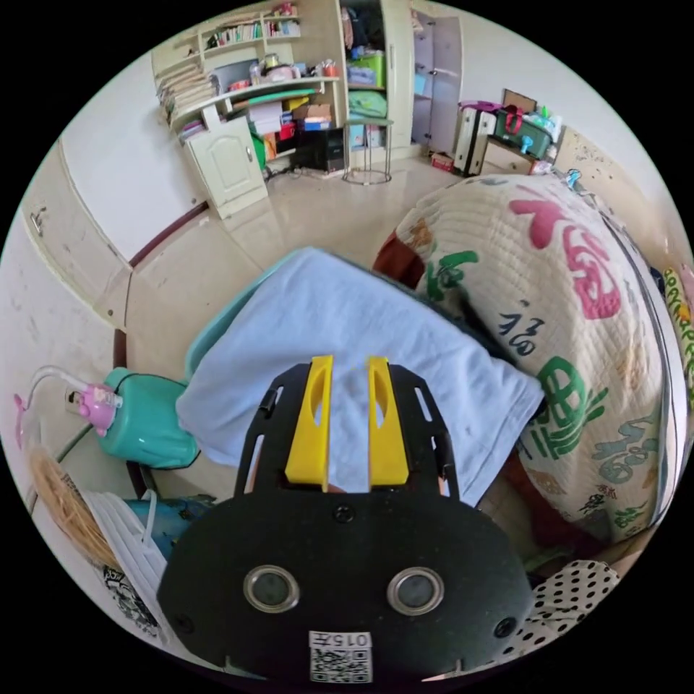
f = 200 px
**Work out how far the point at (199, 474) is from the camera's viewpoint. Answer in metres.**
~0.770m

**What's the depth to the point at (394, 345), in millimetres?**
~325mm

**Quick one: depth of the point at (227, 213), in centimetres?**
~174.3cm

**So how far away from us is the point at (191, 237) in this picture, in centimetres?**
~166.7cm

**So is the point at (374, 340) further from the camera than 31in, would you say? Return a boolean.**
false

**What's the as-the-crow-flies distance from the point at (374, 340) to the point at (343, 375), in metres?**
~0.077m

